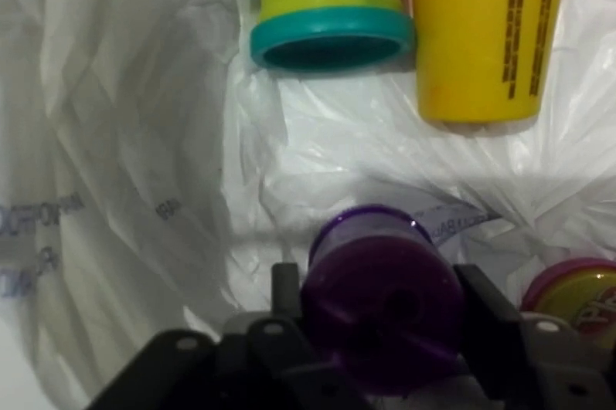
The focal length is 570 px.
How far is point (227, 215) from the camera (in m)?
0.208
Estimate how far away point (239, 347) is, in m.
0.126
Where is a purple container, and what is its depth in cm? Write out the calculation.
Pixel: (382, 293)
Endpoints: (302, 299), (463, 299)
Size in pixels = 463 - 302 = 161 px
Real size ~ 4.2 cm
Depth = focal length * real size / size in pixels = 570 * 4.2 / 161 = 14.9 cm
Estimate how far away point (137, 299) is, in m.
0.174
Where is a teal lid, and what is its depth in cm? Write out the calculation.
Pixel: (311, 30)
Endpoints: (250, 44), (413, 33)
Size in pixels = sqrt((413 - 250)**2 + (44 - 33)**2) = 163 px
Real size ~ 4.8 cm
Depth = focal length * real size / size in pixels = 570 * 4.8 / 163 = 16.8 cm
